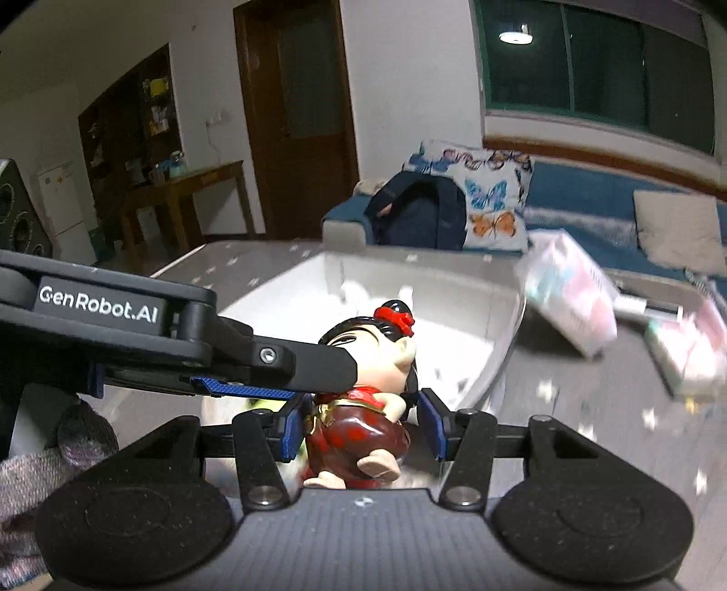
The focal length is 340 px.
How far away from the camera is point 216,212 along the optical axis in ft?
8.866

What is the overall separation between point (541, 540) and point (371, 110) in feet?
7.242

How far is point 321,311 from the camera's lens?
18.46 inches

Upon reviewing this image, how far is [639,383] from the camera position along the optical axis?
0.920 ft

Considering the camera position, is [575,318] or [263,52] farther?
[263,52]

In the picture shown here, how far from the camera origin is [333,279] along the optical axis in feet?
1.577

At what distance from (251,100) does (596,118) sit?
256.7 centimetres

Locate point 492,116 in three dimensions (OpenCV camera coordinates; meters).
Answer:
(0.898, -1.372, 1.925)

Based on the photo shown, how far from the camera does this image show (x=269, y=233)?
262.6 centimetres

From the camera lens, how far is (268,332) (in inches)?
16.72

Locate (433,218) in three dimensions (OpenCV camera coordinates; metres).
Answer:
(0.284, -0.390, 1.311)

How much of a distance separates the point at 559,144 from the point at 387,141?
1155mm

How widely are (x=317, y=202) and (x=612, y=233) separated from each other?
2077 millimetres

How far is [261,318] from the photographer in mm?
411

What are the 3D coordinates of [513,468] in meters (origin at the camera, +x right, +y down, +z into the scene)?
(0.124, 0.126, 0.238)

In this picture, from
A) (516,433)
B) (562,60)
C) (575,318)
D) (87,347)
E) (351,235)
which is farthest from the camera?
(562,60)

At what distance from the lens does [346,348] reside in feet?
0.455

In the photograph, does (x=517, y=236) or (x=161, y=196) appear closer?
(x=517, y=236)

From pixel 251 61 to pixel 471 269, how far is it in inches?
96.55

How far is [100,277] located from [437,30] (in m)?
2.156

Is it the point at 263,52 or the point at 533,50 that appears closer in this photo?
the point at 533,50

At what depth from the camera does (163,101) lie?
95.31 inches

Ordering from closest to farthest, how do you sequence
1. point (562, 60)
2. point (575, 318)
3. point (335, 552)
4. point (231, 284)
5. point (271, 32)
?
point (335, 552) < point (575, 318) < point (231, 284) < point (562, 60) < point (271, 32)
